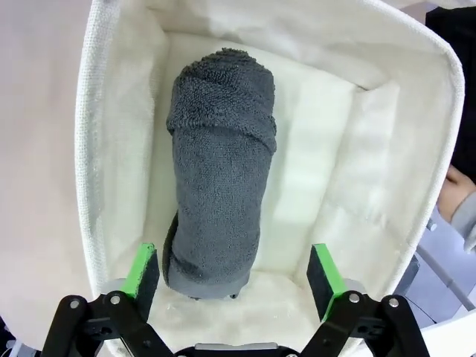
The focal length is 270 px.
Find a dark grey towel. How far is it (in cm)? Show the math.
Pixel: (219, 171)
Endpoints: (175, 172), (268, 175)
Span in the image = √((268 - 175)² + (175 - 172)²) = 93 px
Actual span ≈ 6.8 cm
Depth = focal length · actual span / span in the image = 270 · 6.8 / 93 = 19.7 cm
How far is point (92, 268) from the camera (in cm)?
14.2
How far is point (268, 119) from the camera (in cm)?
18.5
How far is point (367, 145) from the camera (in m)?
0.224
